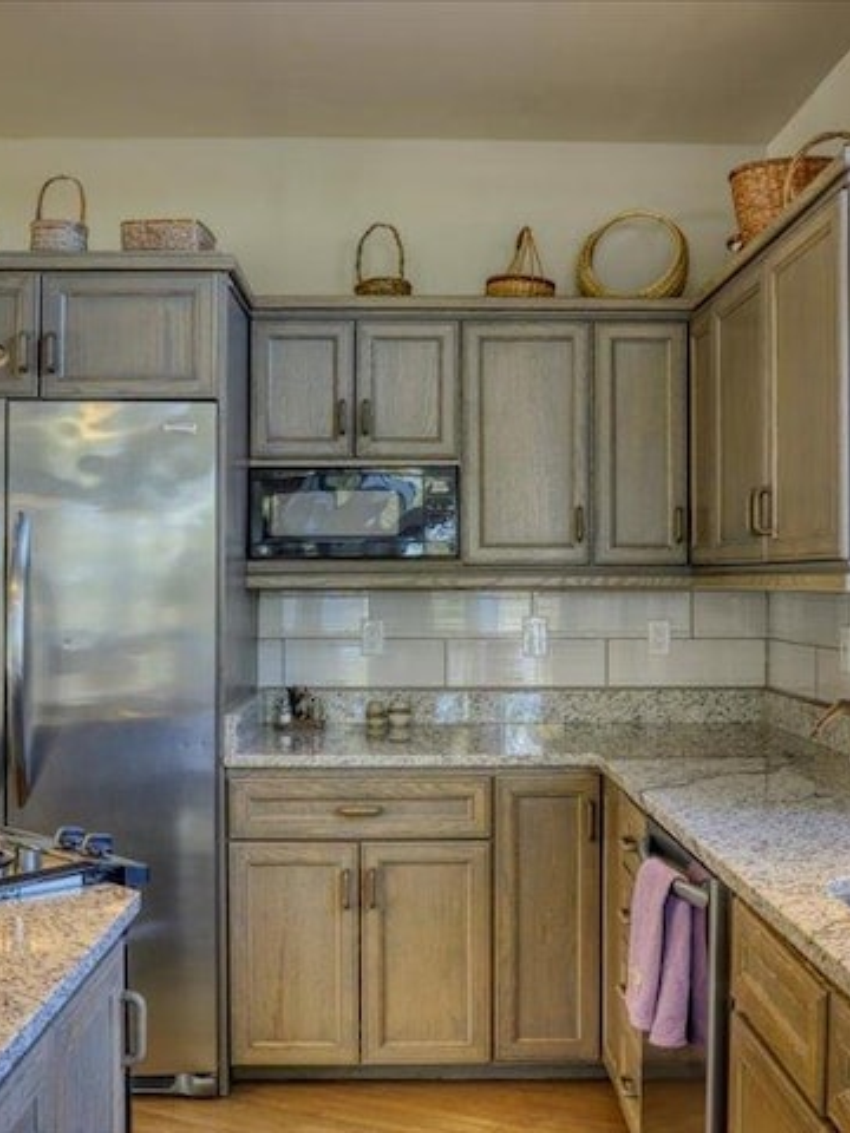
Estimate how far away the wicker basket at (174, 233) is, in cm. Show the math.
Endpoints: (120, 234), (215, 236)
True size ~ 25.9 cm
Size in the image = sqrt((215 - 120)**2 + (236 - 234)**2) = 95 px
Focal length ~ 1060 px
Depth = focal length * true size / size in the image = 1060 * 25.9 / 95 = 289.0 cm
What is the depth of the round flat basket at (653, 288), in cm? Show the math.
Endpoints: (576, 258), (690, 257)
True size ~ 35.5 cm
Size in the image = sqrt((690 - 576)**2 + (258 - 257)**2) = 114 px
Depth = focal length * true size / size in the image = 1060 * 35.5 / 114 = 330.1 cm
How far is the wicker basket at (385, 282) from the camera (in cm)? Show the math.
Endpoints: (382, 221), (382, 297)
True size ~ 22.9 cm
Size in the image = 297 - 221 = 76 px
Depth = focal length * true size / size in the image = 1060 * 22.9 / 76 = 319.4 cm
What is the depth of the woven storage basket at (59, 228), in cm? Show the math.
Endpoints: (60, 173), (59, 253)
True size ~ 21.7 cm
Size in the image = sqrt((60 - 59)**2 + (253 - 173)**2) = 80 px
Depth = focal length * true size / size in the image = 1060 * 21.7 / 80 = 287.5 cm
